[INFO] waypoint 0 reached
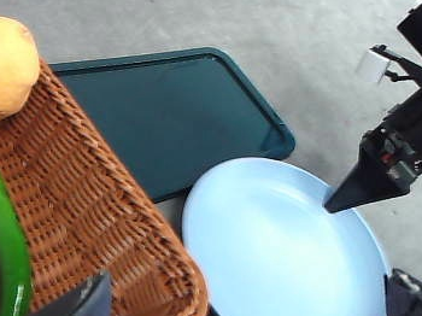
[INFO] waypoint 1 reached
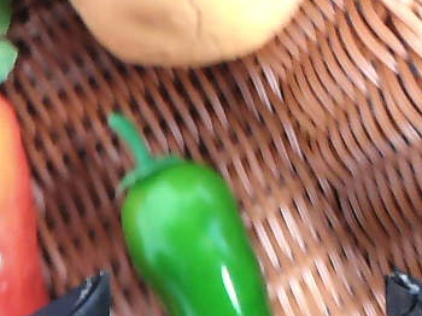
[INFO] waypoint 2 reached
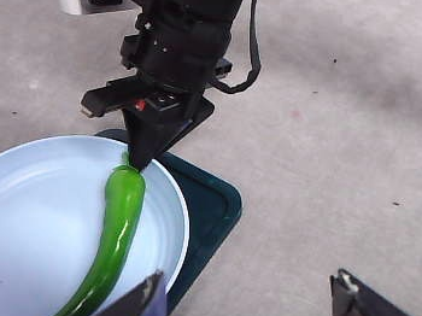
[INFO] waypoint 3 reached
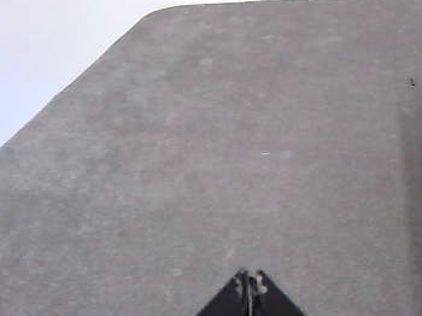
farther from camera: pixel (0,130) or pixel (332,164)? pixel (0,130)
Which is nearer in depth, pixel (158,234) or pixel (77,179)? pixel (158,234)
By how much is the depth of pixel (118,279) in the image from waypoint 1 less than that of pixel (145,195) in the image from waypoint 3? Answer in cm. 21.2 cm
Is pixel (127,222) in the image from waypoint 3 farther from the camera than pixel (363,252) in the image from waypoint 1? yes
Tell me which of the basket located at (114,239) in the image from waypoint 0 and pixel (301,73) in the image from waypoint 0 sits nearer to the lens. the basket located at (114,239) in the image from waypoint 0
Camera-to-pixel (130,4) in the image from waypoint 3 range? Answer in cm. 81.0 cm
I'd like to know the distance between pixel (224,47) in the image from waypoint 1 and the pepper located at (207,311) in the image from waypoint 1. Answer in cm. 7.0 cm
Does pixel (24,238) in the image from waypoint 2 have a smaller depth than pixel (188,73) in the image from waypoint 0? yes
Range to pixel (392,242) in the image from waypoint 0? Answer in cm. 55.2 cm
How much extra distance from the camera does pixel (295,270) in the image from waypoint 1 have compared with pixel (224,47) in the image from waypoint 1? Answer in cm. 3.7 cm
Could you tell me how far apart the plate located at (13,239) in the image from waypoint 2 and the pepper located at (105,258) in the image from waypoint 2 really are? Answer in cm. 7.9 cm
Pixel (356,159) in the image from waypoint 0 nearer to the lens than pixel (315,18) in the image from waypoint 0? yes
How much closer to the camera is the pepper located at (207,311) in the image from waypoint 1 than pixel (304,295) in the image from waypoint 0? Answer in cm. 31.4 cm
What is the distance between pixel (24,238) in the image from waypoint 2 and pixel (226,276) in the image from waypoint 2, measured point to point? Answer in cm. 16.0 cm
